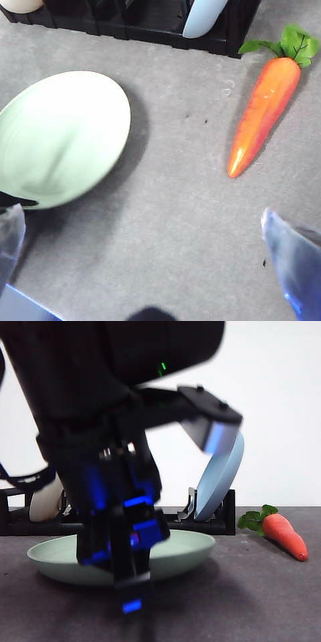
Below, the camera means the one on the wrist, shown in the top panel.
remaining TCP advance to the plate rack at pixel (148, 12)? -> 0.418 meters.
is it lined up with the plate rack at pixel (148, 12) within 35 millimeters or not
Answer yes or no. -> No.
